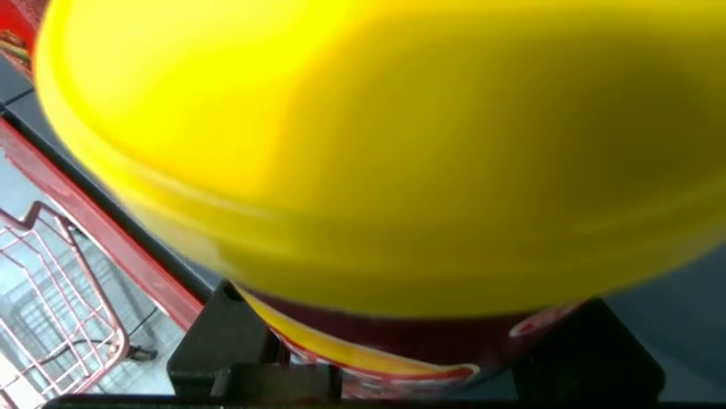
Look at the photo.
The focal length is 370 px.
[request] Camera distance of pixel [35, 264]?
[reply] Roughly 1234 millimeters.
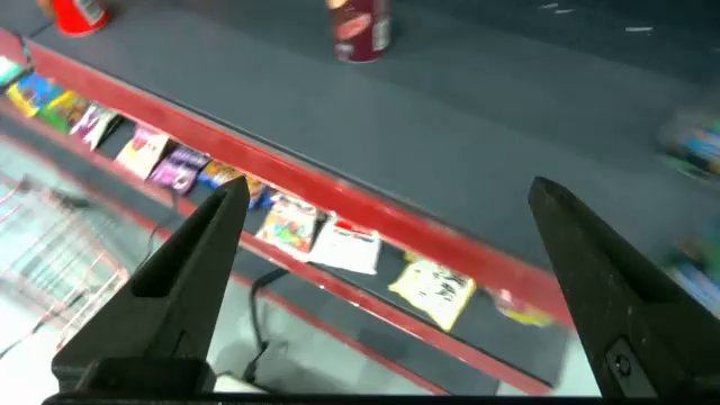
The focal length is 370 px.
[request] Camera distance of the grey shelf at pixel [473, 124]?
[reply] Roughly 394 millimeters.
